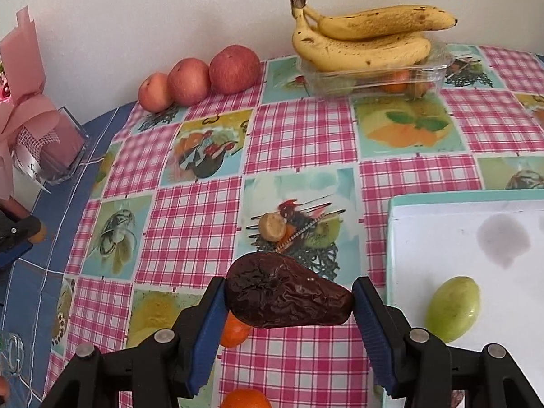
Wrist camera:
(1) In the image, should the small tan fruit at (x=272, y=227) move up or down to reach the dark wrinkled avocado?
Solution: down
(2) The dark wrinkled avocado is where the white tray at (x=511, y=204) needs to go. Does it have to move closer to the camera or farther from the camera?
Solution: closer
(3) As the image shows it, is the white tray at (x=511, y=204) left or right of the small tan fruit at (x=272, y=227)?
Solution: right
